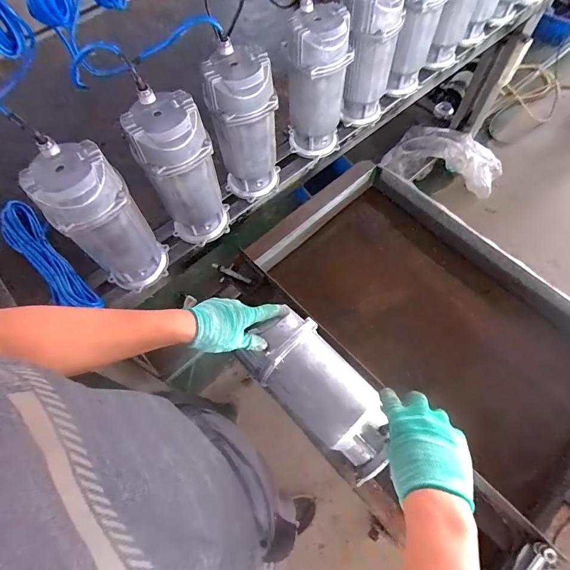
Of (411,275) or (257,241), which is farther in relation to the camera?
(411,275)

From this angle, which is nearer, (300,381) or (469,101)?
(300,381)

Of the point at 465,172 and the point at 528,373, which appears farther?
the point at 465,172

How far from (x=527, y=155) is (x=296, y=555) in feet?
7.486

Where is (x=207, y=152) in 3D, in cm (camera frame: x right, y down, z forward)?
(-13.7, -23.3, 63.3)

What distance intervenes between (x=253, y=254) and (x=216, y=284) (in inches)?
4.87

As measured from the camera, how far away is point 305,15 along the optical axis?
0.719 m

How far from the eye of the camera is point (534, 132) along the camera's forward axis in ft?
6.887

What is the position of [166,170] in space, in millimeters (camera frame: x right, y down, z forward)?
(-200, -193, 608)

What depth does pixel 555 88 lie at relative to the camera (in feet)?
7.036

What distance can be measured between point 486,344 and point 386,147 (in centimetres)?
147.6

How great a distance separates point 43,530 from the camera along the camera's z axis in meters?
0.197

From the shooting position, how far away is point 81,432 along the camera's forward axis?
0.277 metres

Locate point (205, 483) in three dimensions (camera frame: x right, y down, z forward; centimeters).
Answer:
(-7.9, 20.0, 36.2)

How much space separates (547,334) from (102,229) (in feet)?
3.074

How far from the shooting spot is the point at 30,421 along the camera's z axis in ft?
0.810

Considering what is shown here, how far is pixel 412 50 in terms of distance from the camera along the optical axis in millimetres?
921

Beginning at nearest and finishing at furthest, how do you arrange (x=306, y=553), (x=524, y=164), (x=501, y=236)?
(x=306, y=553)
(x=501, y=236)
(x=524, y=164)

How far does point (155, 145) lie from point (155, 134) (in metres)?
0.017

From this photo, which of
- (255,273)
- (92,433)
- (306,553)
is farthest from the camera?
(306,553)

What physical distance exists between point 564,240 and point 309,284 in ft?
4.932

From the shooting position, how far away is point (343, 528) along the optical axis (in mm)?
1247

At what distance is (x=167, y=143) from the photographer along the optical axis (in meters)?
0.585
